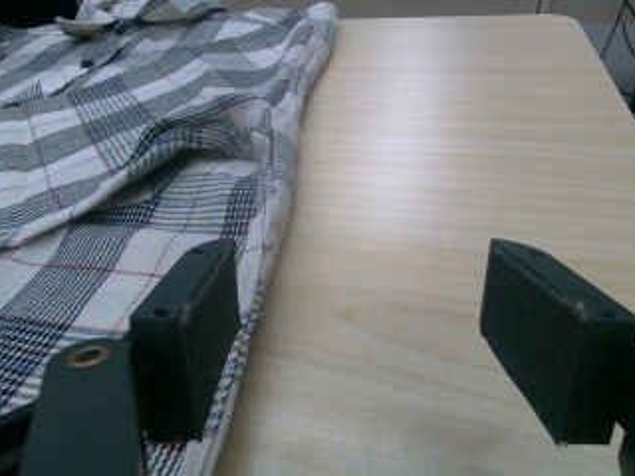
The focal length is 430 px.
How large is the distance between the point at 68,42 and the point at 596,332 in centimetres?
51.7

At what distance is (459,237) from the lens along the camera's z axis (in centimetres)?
17.6

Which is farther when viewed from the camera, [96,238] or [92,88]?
[92,88]

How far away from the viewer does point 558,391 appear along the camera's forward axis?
0.071 m

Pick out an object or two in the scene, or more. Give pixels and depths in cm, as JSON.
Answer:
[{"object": "shirt", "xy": [50, 169], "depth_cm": 23.8}]

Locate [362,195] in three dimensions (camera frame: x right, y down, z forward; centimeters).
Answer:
(2.1, -2.0, 20.3)

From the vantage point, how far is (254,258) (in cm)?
15.2

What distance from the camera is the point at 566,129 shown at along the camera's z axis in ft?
0.745

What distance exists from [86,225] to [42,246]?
0.020m

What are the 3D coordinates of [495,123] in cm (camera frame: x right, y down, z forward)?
(9.9, -6.4, 23.9)

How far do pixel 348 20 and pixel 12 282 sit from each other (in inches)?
13.80

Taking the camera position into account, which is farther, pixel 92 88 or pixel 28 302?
pixel 92 88

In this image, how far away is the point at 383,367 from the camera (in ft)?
0.447

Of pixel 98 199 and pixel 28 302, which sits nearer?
pixel 28 302

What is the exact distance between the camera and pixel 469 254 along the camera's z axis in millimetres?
168

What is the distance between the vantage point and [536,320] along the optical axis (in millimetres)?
77

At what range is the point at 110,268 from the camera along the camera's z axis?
0.590 ft
